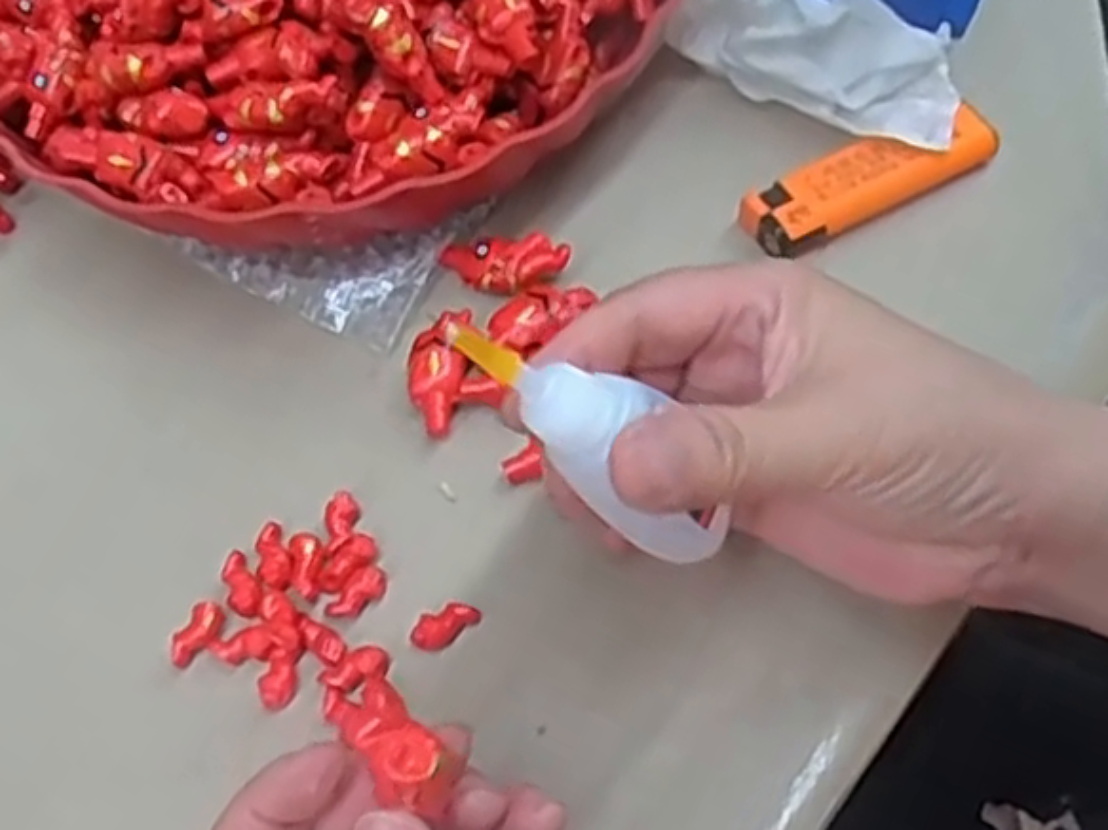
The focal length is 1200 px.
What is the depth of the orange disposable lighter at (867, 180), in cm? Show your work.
Endpoints: (747, 235), (986, 120)
True size ~ 8.2 cm
Size in pixels = sqrt((986 - 747)**2 + (235 - 120)**2) = 265 px
Distance = focal length * true size / size in pixels = 1200 * 8.2 / 265 = 37.1 cm
